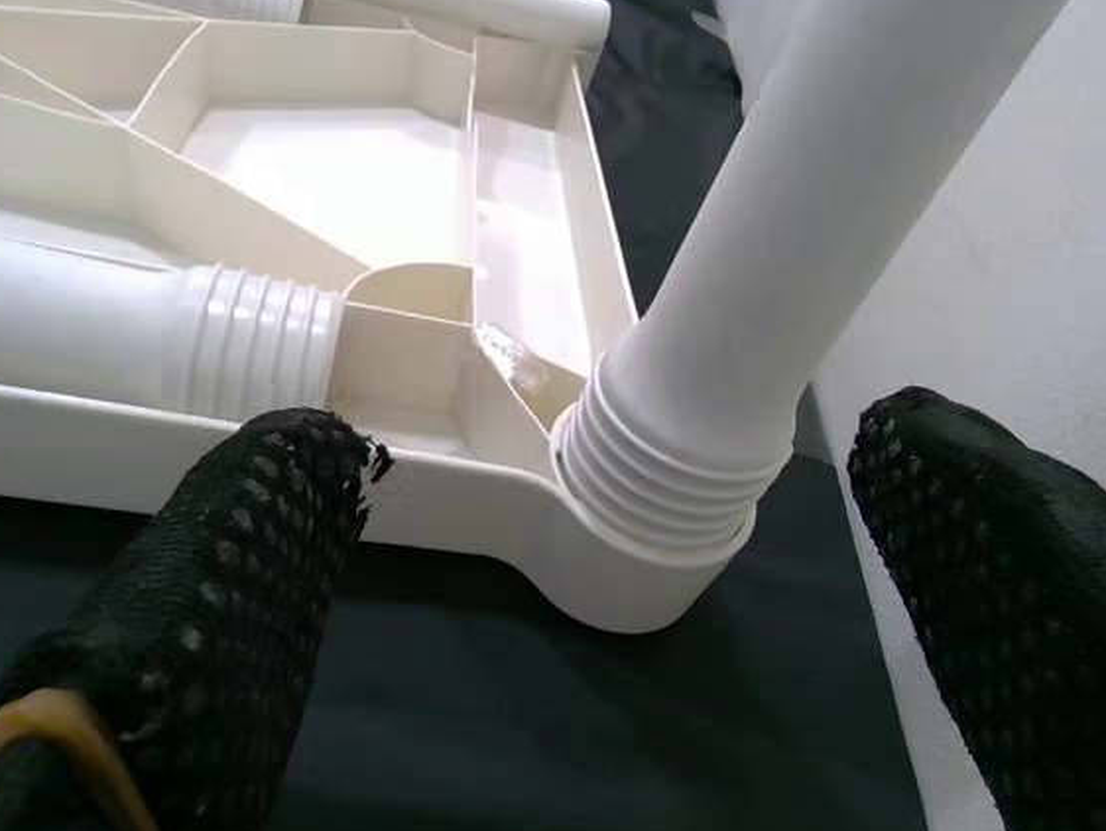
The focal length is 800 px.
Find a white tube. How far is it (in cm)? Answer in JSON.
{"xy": [918, 36], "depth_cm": 11.4}
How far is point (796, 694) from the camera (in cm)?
19.2
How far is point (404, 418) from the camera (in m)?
0.217
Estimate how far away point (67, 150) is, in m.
0.235
